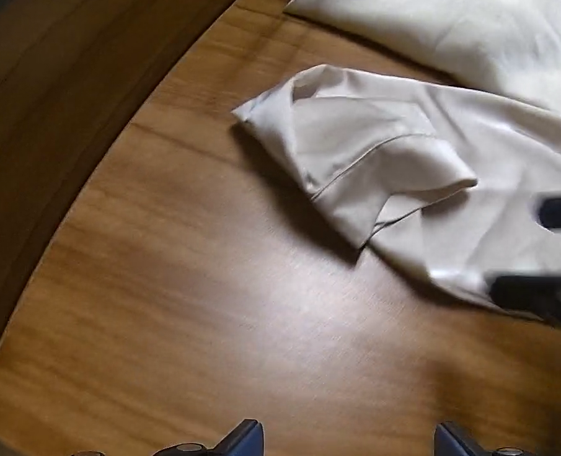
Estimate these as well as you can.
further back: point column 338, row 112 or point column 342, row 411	Point column 338, row 112
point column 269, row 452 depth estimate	18.2 centimetres
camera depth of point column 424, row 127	25.7 centimetres
